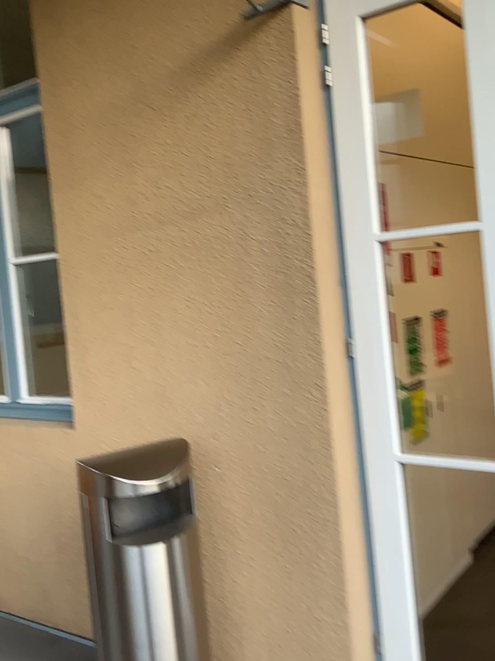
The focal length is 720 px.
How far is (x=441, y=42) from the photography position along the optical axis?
3.85m

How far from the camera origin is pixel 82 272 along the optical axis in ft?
10.6

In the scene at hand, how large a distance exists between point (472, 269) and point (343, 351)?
1.95m

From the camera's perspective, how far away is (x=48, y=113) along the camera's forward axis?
10.6 ft

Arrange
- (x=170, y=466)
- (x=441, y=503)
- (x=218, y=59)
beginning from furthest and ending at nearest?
(x=441, y=503) > (x=218, y=59) > (x=170, y=466)

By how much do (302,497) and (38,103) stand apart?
2119 millimetres

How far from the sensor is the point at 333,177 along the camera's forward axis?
2548 millimetres

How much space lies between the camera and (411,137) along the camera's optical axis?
3.66 meters

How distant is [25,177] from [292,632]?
2572 millimetres

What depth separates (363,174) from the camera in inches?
98.8

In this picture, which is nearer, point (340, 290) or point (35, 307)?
point (340, 290)

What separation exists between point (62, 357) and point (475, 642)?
223cm

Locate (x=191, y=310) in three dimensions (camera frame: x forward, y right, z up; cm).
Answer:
(287, -22, 8)

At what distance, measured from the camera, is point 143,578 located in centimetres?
241

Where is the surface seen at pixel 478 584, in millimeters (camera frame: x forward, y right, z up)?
(3574, 1114, -1220)

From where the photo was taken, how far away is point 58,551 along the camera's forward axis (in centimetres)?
353

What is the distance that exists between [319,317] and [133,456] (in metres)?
0.80

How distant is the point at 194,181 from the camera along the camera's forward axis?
2.78 m

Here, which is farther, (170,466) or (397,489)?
(397,489)

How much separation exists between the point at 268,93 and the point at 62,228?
1240 mm

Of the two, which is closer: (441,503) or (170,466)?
(170,466)

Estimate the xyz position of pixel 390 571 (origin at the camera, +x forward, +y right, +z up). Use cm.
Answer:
(270, 52, -87)

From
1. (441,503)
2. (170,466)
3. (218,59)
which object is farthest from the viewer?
(441,503)
